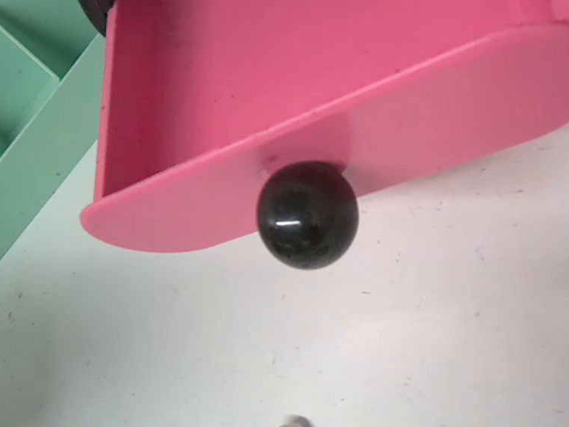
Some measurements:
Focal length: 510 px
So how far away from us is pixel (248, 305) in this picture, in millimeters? 274 mm
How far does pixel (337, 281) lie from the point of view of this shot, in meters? 0.242 m
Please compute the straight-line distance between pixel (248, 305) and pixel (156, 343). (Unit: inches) 2.7 in
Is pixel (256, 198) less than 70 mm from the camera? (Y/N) N
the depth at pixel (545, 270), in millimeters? 179 mm
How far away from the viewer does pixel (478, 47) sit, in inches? 4.3 in
